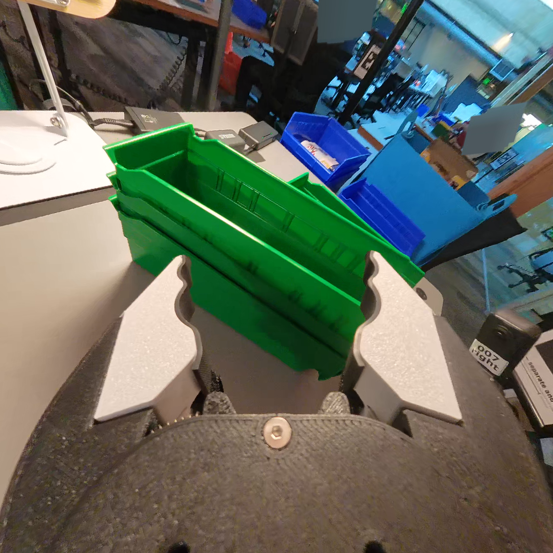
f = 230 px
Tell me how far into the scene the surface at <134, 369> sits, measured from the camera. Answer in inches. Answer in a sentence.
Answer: The surface at <134, 369> lies at roughly 2.7 inches from the camera.
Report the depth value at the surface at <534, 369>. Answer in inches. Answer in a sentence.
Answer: The distance between the camera and the surface at <534, 369> comes out to 23.4 inches.
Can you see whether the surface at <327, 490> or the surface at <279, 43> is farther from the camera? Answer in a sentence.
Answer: Of the pair the surface at <327, 490> and the surface at <279, 43>, the one farther out is the surface at <279, 43>.
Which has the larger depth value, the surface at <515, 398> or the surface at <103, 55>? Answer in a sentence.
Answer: For the surface at <515, 398> versus the surface at <103, 55>, the deeper object is the surface at <103, 55>.
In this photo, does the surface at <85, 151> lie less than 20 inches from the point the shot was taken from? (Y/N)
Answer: Y
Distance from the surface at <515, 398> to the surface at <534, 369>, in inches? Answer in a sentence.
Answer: Measured in 3D, the distance from the surface at <534, 369> to the surface at <515, 398> is 3.9 inches.
